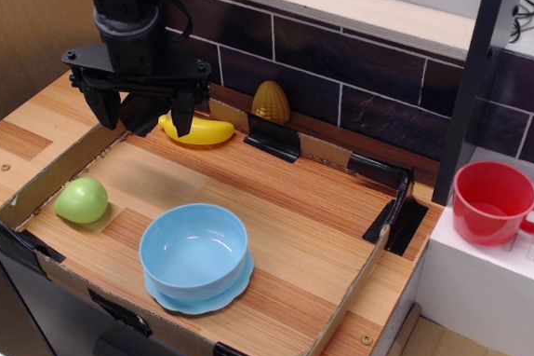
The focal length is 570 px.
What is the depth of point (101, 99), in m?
0.41
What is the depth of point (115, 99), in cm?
44.3
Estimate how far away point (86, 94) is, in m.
0.41
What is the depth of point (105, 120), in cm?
43.2
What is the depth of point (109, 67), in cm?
39.1
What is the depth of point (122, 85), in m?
0.41
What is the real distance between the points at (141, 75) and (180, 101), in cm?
3.3
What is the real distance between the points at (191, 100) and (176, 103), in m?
0.01
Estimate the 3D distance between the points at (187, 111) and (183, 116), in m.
0.008
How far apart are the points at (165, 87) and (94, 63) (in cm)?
5.0
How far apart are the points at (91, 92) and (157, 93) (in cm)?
4.6
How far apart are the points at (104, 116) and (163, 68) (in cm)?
6.8
